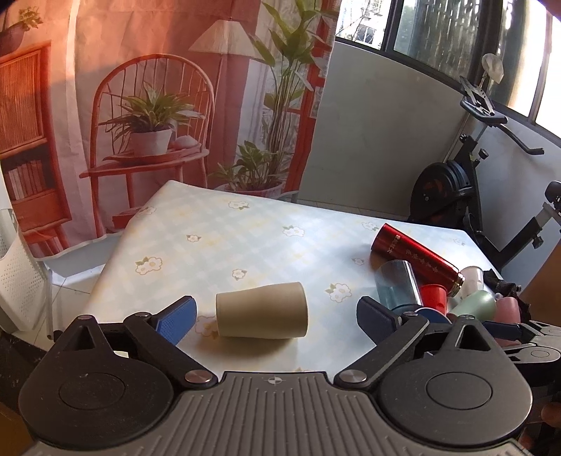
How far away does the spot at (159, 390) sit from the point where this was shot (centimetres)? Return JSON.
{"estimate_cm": 5.2}
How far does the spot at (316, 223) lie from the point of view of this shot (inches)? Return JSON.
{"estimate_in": 22.1}
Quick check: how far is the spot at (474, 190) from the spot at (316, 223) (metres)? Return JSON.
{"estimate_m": 1.006}
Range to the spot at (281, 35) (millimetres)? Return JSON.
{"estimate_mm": 739}
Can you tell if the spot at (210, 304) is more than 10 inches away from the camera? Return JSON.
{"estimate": true}
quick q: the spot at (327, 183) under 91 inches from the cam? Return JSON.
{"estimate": true}
